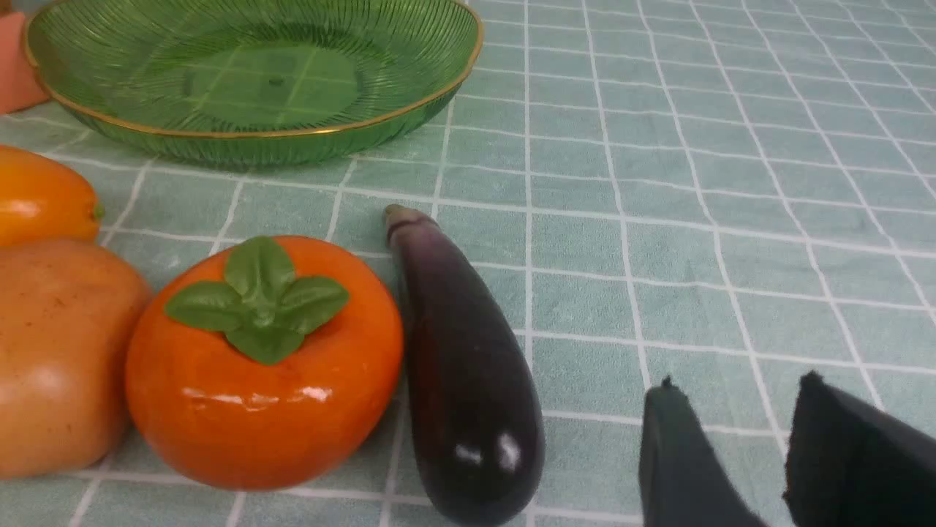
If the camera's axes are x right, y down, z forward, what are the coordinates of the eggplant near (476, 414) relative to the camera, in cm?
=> (-0.2, 3.9, 18.4)
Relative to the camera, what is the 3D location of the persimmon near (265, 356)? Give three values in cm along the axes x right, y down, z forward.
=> (-5.9, 2.2, 18.1)
